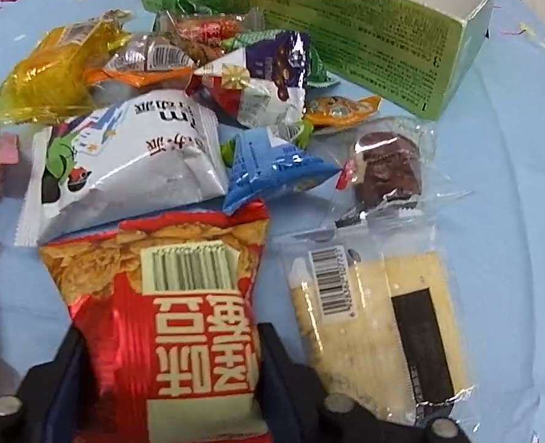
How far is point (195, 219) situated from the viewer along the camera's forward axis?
131 mm

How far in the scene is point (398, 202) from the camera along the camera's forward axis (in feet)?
0.487

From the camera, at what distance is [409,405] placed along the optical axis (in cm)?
10.8

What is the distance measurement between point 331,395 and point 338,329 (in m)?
0.039

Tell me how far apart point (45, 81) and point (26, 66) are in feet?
0.071

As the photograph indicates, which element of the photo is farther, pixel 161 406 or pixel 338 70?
pixel 338 70

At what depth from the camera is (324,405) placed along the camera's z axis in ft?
0.257

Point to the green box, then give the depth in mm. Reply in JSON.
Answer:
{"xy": [359, 21], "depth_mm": 201}

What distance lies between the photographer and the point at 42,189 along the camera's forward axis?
0.144 m

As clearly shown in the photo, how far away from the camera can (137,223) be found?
125 millimetres

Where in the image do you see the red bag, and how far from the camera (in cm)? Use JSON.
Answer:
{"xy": [179, 335], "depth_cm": 9.3}

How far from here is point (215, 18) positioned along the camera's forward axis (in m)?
0.234

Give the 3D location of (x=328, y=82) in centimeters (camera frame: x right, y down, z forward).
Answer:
(3.8, -8.4, 22.1)

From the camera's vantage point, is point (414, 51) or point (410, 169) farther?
point (414, 51)

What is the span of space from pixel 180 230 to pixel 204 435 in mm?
66

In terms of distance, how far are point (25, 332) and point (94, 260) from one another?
0.056 m

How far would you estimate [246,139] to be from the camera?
0.502ft

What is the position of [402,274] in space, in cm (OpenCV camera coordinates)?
(4.7, 1.8, 13.0)

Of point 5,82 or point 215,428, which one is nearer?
point 215,428
